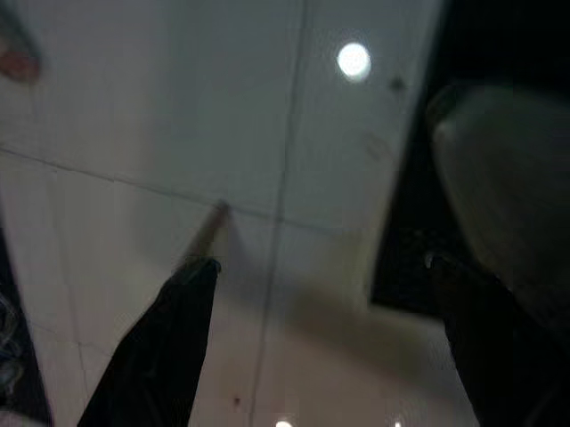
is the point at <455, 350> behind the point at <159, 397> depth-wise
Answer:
yes
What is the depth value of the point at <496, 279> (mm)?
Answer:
about 86 mm
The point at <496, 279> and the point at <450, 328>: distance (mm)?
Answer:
about 18 mm
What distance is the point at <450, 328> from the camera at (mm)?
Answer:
about 94 mm
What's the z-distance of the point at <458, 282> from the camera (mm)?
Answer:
about 90 mm
